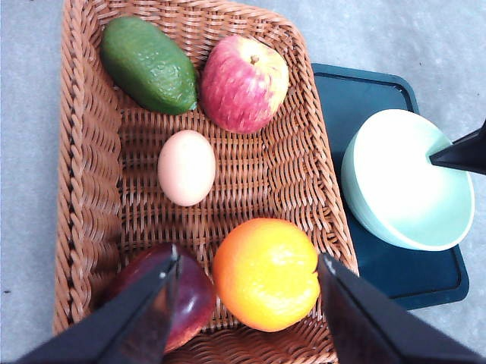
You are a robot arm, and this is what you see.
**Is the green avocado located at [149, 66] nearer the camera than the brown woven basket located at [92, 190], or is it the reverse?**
brown woven basket

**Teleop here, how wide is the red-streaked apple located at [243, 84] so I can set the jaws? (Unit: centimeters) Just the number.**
6.7

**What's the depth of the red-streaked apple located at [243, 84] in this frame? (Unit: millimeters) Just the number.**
258

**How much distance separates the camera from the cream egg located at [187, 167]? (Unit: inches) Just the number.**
9.8

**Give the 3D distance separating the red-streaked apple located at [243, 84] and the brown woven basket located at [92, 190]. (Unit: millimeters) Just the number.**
129

